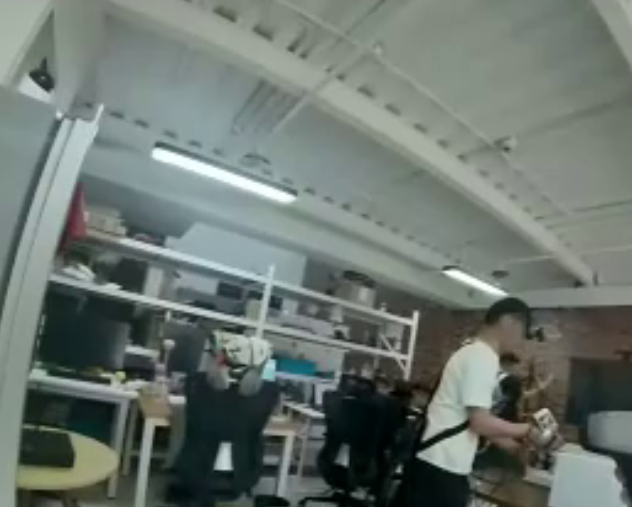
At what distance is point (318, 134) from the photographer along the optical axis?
2.908 metres

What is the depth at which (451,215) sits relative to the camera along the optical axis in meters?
3.749

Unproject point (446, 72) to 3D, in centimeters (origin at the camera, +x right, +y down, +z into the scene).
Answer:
(74.1, -106.1, 204.8)

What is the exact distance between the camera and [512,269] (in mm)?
4610

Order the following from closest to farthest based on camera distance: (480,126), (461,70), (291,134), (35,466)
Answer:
(35,466), (461,70), (480,126), (291,134)

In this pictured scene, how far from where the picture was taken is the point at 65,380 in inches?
79.14

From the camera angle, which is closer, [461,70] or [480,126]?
[461,70]

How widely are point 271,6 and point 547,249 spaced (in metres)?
3.280

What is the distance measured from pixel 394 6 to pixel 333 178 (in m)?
1.923

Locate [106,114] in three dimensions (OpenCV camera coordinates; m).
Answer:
(-1.775, -1.248, 2.952)

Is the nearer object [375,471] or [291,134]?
[375,471]

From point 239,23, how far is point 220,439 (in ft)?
7.496

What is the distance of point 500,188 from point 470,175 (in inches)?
16.86

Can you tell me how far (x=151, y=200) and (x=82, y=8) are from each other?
2389 mm

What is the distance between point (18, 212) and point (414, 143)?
2439 millimetres

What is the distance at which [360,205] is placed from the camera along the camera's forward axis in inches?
156.52

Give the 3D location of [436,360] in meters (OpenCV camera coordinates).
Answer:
(1.615, 1.392, 4.660)

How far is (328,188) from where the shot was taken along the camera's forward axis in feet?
12.353

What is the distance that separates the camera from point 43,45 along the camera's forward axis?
1.087m

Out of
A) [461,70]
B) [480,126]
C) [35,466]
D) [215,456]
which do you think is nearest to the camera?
[35,466]

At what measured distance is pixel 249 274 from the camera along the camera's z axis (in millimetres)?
3258

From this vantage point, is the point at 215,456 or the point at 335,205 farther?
the point at 335,205

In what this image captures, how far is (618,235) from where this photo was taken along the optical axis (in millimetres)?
3142
